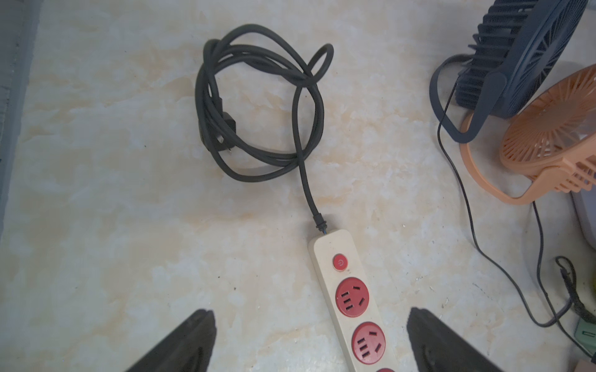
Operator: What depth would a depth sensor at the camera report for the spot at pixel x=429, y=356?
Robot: Somewhere near 76 mm.
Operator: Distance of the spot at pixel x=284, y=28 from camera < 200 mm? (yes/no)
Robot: no
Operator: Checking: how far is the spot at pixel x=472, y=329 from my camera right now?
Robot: Roughly 263 mm from the viewpoint.
